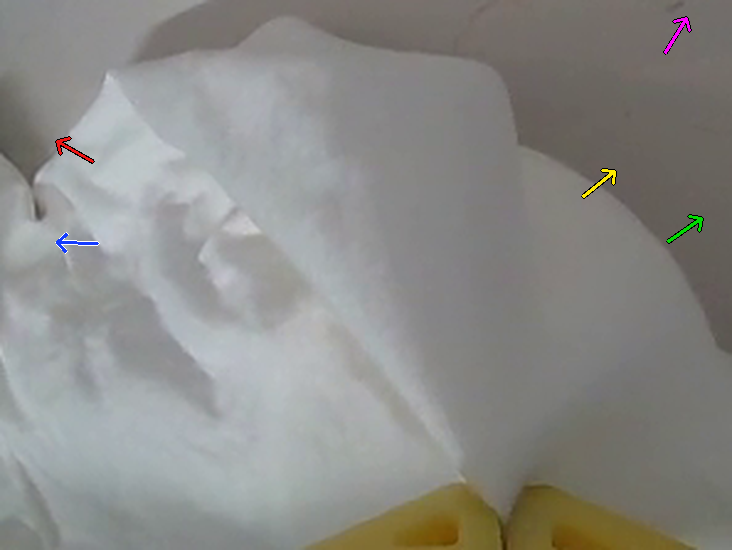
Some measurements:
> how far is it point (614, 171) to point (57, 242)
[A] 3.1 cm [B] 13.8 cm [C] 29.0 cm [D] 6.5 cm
[C]
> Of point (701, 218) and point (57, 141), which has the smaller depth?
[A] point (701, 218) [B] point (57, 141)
[A]
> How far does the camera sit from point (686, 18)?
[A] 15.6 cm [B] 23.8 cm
[B]
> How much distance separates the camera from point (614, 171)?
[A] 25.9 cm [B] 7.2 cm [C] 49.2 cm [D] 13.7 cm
[A]
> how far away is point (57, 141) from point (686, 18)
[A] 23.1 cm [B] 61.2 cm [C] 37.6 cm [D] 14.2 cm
[C]
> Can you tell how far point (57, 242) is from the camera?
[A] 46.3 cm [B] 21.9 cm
[A]
